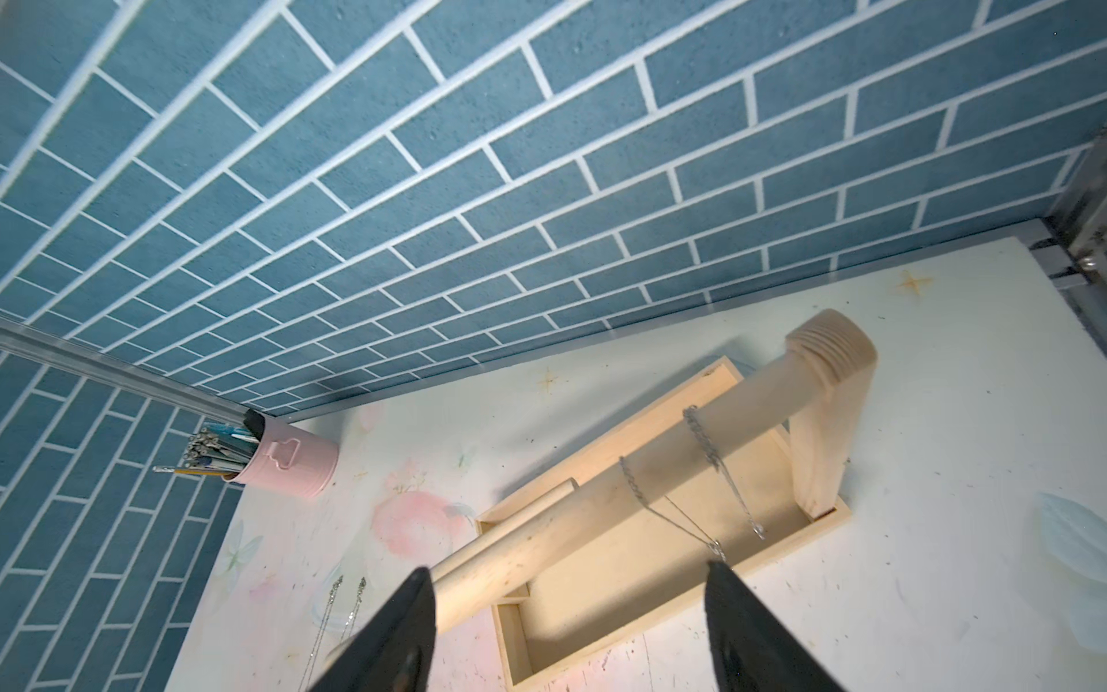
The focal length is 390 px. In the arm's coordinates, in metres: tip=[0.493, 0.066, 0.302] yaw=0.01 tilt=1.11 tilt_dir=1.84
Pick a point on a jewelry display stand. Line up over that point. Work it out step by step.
Jewelry display stand: pixel (563, 531)
Spot straight below the gripper: (726, 620)
Gap right in the picture ≈ -0.024 m
Gap up in the picture ≈ 0.021 m
Picture right, in the arm's axes = (cos(yaw), sin(yaw)) = (cos(0.01), sin(0.01)) = (1.000, 0.010)
Picture up, in the arm's axes = (-sin(yaw), cos(yaw)) = (-0.010, 1.000)
Move = gap right × picture right + gap up × picture up = -0.024 × (1.000, 0.010) + 0.021 × (-0.010, 1.000) = (-0.024, 0.021) m
New position = tip + move = (0.493, 0.066) + (-0.024, 0.021) = (0.469, 0.087) m
Distance to move = √((-0.024)² + 0.021²) = 0.032 m
Already lined up (within 0.02 m)? 0.032 ≥ 0.02, so no
